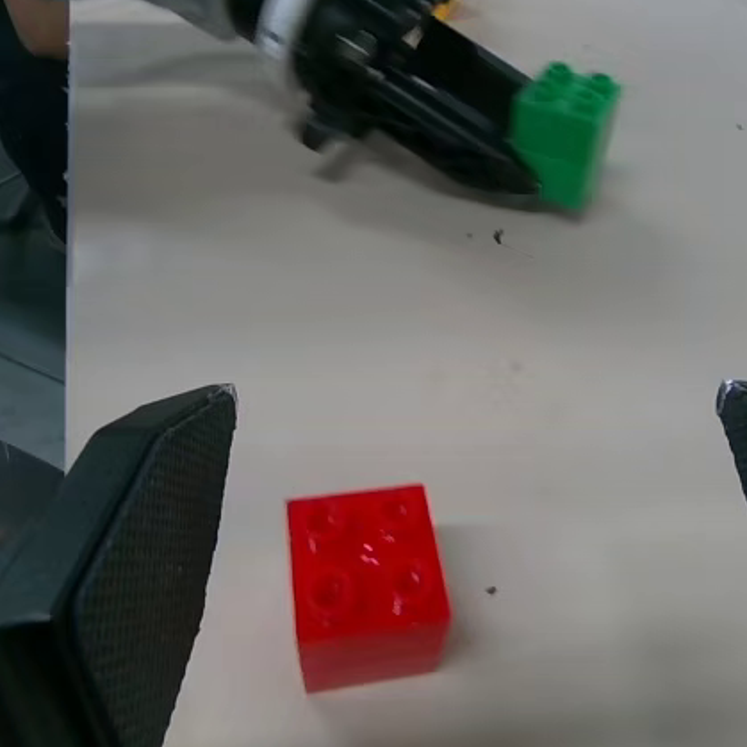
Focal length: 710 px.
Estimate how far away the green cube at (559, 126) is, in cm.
26.0
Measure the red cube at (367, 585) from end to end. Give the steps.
Real size ≈ 4.3 cm
Edges: (356, 492), (380, 680)
Size in pixels = sqrt((380 - 356)^2 + (680 - 492)^2) = 190 px
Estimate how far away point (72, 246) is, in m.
0.250
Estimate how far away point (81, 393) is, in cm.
20.8
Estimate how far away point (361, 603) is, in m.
0.137
